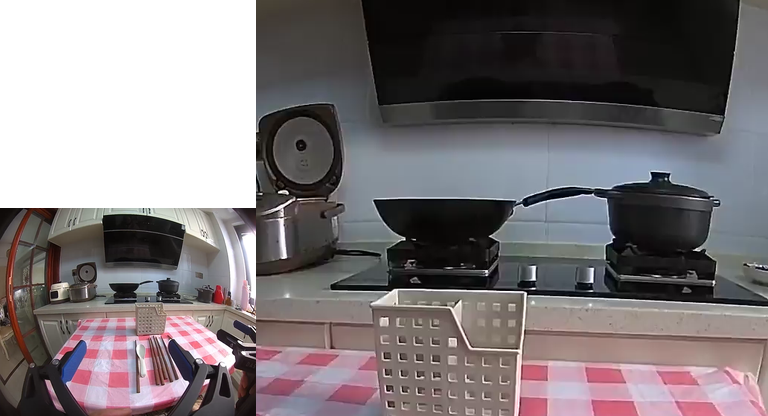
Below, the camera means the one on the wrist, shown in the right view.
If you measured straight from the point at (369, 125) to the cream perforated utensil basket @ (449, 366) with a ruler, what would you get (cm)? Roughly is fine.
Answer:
That's roughly 104 centimeters.
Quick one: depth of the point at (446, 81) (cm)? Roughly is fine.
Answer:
Looks like 114 centimeters.
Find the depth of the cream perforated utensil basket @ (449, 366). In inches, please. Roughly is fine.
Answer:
That's 17 inches.
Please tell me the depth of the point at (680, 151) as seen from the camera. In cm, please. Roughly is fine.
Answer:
Somewhere near 125 centimeters.
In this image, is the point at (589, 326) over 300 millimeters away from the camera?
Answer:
yes
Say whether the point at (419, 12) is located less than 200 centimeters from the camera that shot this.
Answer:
yes
